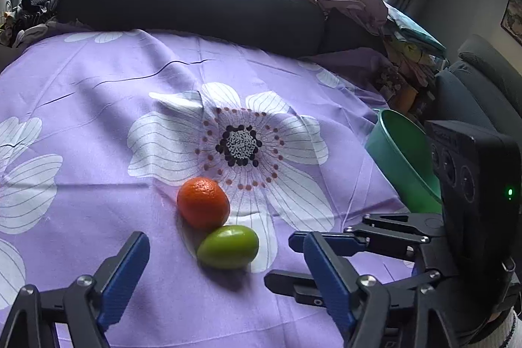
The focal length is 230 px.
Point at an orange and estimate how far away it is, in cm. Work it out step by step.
Pixel: (203, 203)
Edges: (186, 181), (220, 226)
Size in pixels = sqrt((220 - 186)^2 + (226 - 181)^2) = 56 px
Physical size: about 4.1 cm
Depth = focal length * physical size / size in pixels = 230 * 4.1 / 56 = 16.8 cm
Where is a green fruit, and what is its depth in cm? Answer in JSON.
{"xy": [232, 246], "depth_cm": 14.8}
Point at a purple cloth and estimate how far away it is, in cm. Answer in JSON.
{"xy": [72, 155], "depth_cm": 17.4}
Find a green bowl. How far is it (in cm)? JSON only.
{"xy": [408, 148], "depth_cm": 33.5}
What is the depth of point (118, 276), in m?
0.077
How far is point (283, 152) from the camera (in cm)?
25.0
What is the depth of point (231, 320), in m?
0.125
